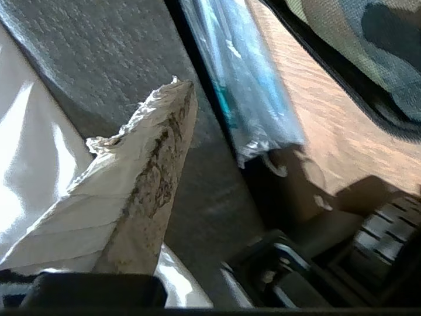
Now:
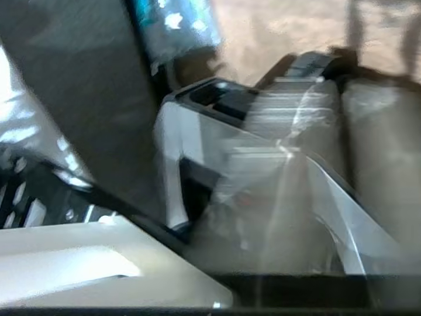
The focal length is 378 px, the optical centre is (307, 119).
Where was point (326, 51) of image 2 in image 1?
[415, 192]
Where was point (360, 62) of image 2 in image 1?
out of view
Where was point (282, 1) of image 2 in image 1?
[362, 125]
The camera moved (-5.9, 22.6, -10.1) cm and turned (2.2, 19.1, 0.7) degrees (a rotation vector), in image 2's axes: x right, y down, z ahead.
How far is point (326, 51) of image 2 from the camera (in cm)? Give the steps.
In image 1: (415, 192)
Lens distortion: small
With the camera's turn undone = (415, 192) rotated by (-2.2, -19.1, -0.7) degrees = (287, 204)
Shift in y = 204 - 51 = 153 px
Pixels from centre = 204 - 119 = 85 px
Depth = (focal length * move down - pixels from centre * move ahead) / shift = (378 * 22.6 - 85 * (-10.1)) / 153 = (8542.8 - (-858.5)) / 153 = 9401.3 / 153 = 61.4 cm
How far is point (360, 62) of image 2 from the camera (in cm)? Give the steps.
In image 1: out of view, so can't triangulate
Depth by eye: about 59.7 cm
